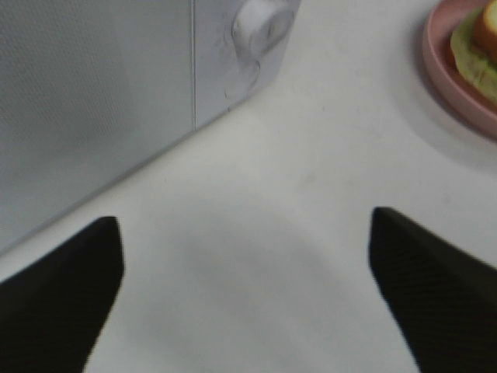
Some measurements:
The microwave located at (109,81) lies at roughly 19.2 cm from the camera.
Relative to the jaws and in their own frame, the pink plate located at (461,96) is 18.1 cm to the right, 1.5 cm up and 21.8 cm forward.
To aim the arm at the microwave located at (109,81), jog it 6.7 cm to the left and 4.5 cm up.
